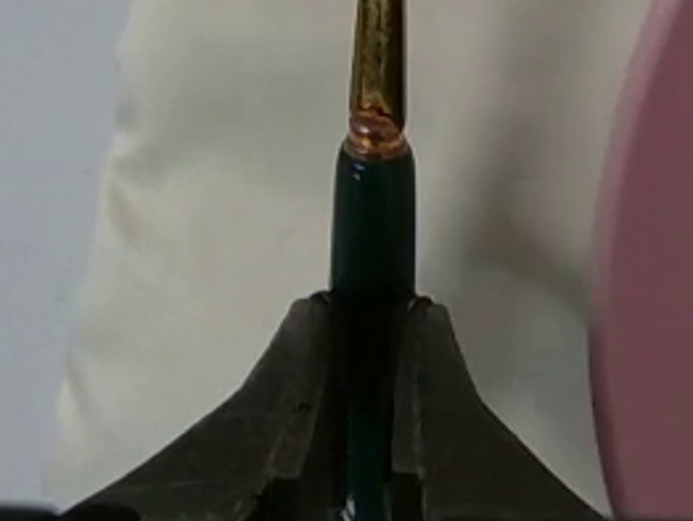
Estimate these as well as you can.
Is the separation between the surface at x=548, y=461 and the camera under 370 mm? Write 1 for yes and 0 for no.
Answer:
1
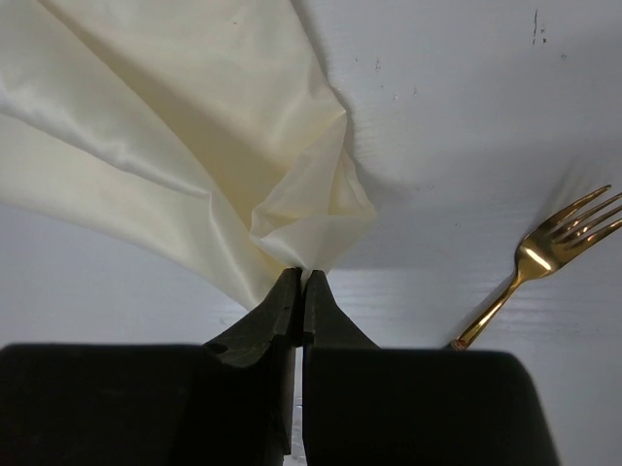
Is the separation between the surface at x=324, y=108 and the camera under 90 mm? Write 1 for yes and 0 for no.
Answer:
0
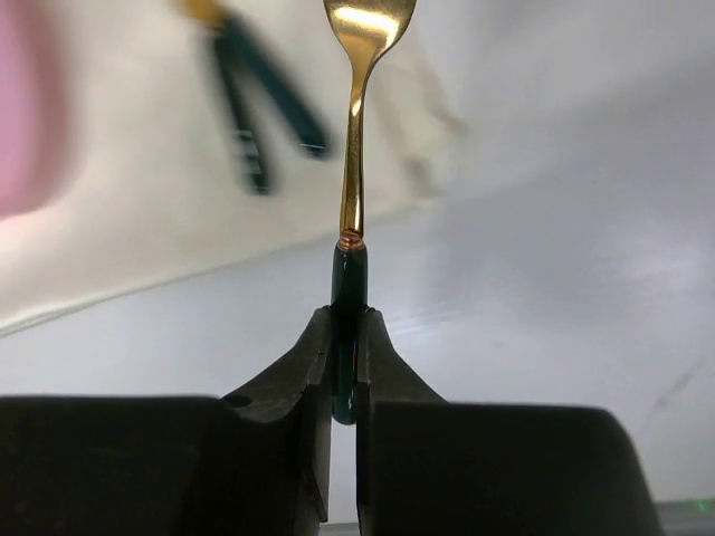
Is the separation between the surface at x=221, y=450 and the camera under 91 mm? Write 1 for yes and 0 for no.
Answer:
1
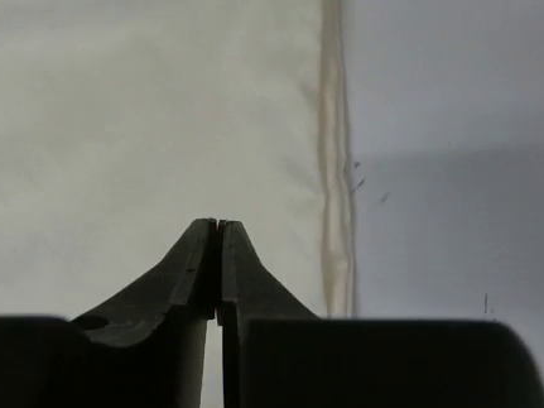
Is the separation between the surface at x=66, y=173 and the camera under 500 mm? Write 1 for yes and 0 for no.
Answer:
1
